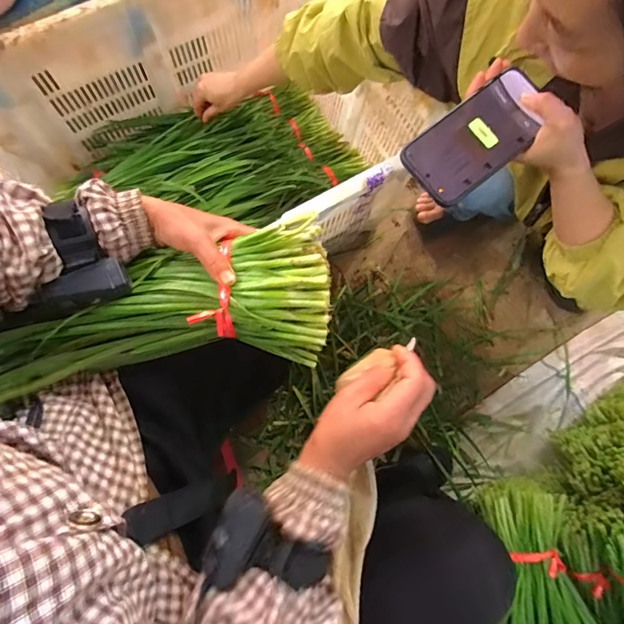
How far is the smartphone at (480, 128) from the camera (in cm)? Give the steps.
Edges: (417, 182), (538, 90)
True span across the view ≈ 15.4 cm
Apparent span = √((538 − 417)² + (182 − 90)²) = 152 px
Focal length ≈ 400 px
Depth = focal length × true span / apparent span = 400 × 15.4 / 152 = 40.5 cm
